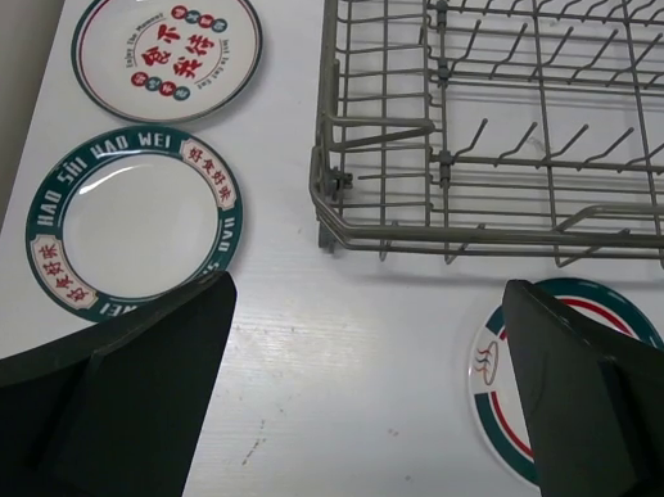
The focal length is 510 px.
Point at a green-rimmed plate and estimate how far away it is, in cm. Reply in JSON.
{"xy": [136, 215], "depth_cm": 49.5}
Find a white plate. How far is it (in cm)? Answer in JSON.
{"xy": [168, 44], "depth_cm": 55.2}
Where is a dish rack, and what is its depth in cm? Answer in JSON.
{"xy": [564, 89], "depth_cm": 56.6}
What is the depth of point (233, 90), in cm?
53.1
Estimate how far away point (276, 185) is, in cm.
51.9
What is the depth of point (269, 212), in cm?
51.0
